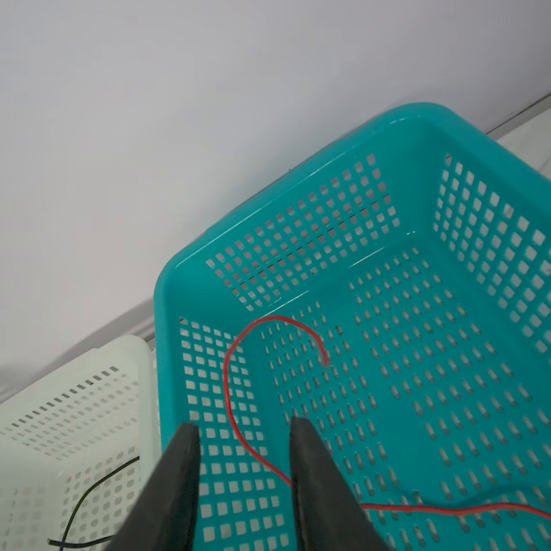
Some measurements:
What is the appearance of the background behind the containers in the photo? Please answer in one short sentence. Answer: The background behind the containers is a plain, pale wall.
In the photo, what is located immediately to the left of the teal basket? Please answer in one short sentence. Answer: A white perforated basket is located immediately to the left of the teal basket.
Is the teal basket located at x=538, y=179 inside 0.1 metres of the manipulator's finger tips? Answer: No.
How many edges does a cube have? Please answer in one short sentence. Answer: A cube has twelve edges.
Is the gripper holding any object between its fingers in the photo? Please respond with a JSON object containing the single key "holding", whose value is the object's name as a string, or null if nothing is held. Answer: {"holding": null}
